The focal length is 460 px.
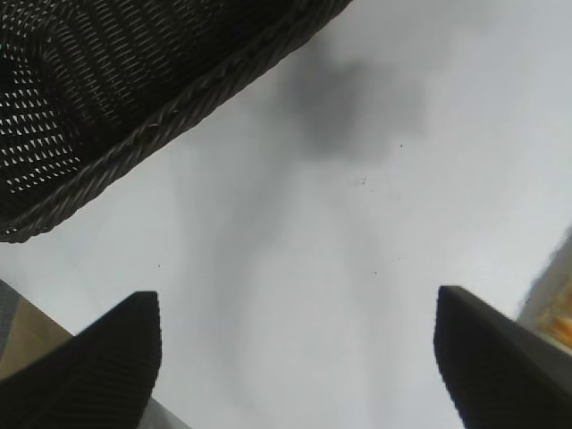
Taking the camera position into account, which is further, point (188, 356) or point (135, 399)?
point (188, 356)

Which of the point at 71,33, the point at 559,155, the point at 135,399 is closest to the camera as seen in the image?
the point at 135,399

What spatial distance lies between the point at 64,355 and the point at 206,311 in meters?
0.282

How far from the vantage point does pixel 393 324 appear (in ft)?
1.070

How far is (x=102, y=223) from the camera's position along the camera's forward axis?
0.379 metres

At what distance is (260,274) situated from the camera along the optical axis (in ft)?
1.138

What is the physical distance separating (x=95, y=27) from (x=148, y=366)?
1.042ft

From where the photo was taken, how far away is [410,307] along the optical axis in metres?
0.321

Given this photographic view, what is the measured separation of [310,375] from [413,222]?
0.139 m

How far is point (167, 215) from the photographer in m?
0.363

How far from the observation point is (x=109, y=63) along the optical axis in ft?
1.166

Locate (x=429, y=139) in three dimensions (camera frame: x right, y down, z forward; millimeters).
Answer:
(94, -43, 307)

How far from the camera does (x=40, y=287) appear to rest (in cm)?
40.4

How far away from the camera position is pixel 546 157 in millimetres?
288

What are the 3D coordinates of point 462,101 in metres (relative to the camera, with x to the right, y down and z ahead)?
(0.112, -0.067, 0.299)

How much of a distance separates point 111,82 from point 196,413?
276mm

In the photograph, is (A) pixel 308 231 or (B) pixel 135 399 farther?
(A) pixel 308 231

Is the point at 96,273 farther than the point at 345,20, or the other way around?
the point at 96,273

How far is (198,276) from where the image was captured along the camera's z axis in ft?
1.184

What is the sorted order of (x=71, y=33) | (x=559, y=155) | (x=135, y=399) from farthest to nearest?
(x=71, y=33) → (x=559, y=155) → (x=135, y=399)

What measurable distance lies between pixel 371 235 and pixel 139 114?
0.197 m

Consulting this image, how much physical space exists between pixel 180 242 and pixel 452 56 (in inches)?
9.34

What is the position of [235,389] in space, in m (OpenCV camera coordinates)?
(-0.042, 0.146, 0.364)
